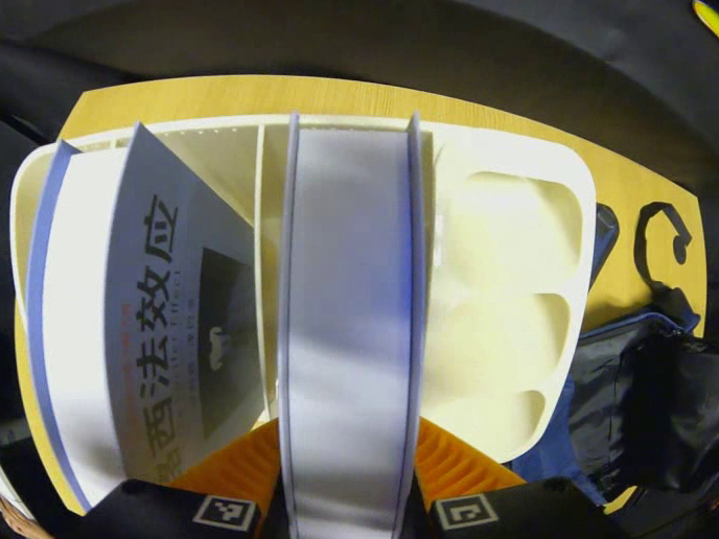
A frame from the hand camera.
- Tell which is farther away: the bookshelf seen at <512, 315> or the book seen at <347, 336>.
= bookshelf
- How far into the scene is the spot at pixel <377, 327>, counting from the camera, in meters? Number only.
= 0.092
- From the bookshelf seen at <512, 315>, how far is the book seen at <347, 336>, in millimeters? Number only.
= 98
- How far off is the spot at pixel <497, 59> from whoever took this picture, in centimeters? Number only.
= 25.5
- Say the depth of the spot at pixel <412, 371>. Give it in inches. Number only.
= 3.5
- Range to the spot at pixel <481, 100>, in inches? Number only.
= 13.5
